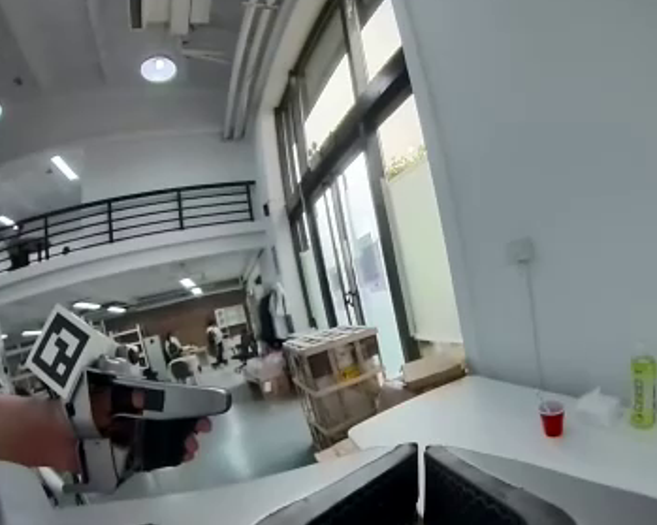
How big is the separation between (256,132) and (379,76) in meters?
3.978

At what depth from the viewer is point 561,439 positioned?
42.9 centimetres

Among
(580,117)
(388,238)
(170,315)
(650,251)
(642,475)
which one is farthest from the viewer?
(170,315)

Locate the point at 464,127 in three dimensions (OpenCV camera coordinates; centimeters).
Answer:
(52.5, -58.9, 106.2)

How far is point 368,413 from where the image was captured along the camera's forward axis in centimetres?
188.0

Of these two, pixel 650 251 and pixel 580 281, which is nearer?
pixel 650 251

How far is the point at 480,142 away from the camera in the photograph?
3.239ft

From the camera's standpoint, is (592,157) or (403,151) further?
(403,151)

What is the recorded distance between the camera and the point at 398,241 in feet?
7.208

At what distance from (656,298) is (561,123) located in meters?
0.611

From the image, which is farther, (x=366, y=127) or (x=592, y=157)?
(x=366, y=127)

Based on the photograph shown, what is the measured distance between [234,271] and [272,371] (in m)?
2.478

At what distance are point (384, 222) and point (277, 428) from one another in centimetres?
245.5

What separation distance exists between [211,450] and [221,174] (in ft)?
15.857

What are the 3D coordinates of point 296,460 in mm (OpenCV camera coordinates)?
(-370, 1659, 2173)

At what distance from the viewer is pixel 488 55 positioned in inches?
35.33

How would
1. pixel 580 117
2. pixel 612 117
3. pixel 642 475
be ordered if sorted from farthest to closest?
pixel 580 117 → pixel 612 117 → pixel 642 475

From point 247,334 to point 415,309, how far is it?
3.943 metres

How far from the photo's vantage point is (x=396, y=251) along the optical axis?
2201 millimetres

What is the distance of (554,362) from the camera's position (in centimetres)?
73.3

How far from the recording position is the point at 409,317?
83.99 inches

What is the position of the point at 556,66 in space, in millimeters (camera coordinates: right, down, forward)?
(662, -680, 651)

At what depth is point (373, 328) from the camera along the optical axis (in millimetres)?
2041
